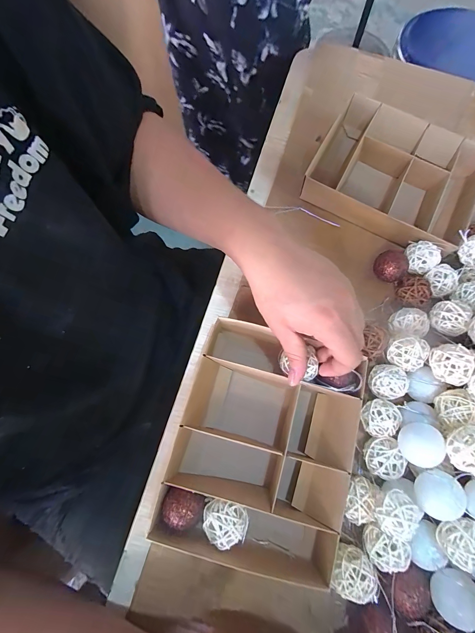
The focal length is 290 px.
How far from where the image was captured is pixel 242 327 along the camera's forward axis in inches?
12.48

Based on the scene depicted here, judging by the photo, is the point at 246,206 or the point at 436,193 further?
the point at 436,193

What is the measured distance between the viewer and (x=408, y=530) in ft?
0.73

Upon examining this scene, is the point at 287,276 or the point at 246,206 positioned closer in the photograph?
the point at 287,276

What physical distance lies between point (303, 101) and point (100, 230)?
16.74 inches

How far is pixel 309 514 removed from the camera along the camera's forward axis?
0.27 metres

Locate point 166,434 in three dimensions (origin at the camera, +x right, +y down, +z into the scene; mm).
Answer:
(-75, 128, 313)

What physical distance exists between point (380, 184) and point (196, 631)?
0.57m

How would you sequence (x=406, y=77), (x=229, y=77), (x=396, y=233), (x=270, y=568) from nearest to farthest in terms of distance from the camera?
(x=270, y=568)
(x=396, y=233)
(x=406, y=77)
(x=229, y=77)

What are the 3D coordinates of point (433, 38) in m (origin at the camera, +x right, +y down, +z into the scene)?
(0.449, -0.629, 0.654)

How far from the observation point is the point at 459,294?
313 millimetres

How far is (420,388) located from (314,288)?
17.0cm

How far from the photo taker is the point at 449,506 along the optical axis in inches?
9.26

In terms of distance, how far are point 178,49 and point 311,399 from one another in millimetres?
667

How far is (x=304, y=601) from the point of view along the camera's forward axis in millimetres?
270

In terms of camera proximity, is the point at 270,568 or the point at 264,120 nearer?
the point at 270,568

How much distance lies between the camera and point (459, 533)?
22.6 cm

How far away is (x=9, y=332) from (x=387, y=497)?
33.3 cm

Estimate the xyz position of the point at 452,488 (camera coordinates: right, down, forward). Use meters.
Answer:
(0.188, 0.150, 0.238)

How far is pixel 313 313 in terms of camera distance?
0.750ft

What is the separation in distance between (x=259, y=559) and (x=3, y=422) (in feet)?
0.80

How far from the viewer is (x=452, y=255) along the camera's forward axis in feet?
1.14

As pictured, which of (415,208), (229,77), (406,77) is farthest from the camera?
(229,77)
